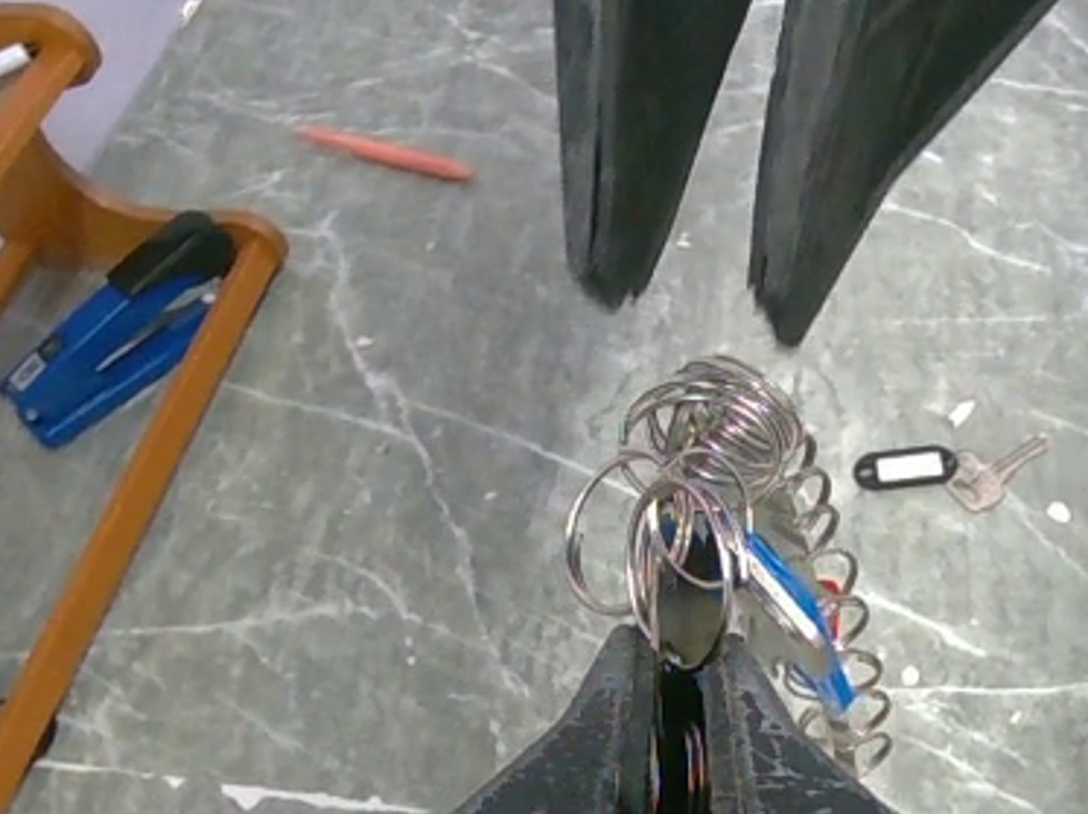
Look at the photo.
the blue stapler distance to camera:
0.62m
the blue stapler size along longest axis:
0.15m
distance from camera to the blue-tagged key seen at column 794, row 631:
0.15m
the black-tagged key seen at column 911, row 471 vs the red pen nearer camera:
The black-tagged key
